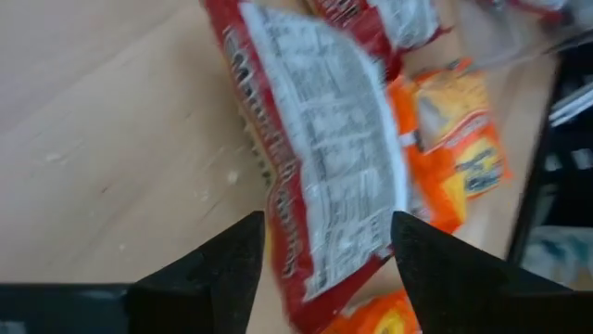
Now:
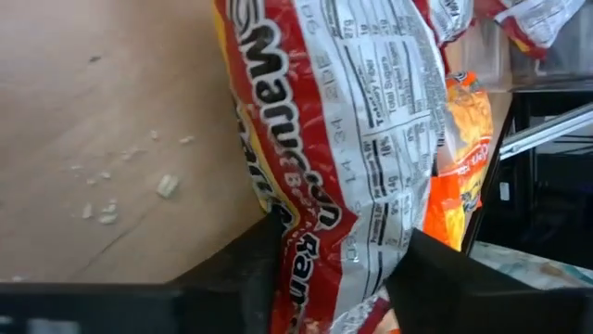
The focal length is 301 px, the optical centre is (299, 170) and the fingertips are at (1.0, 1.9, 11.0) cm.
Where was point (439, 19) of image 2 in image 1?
[392, 31]
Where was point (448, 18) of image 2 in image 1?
[397, 29]
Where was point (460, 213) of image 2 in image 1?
[457, 182]
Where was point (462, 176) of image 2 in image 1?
[453, 148]
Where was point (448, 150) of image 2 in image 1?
[432, 128]
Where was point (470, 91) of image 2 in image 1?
[454, 75]
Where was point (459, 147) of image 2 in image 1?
[441, 124]
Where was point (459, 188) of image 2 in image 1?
[451, 160]
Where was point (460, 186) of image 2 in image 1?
[453, 158]
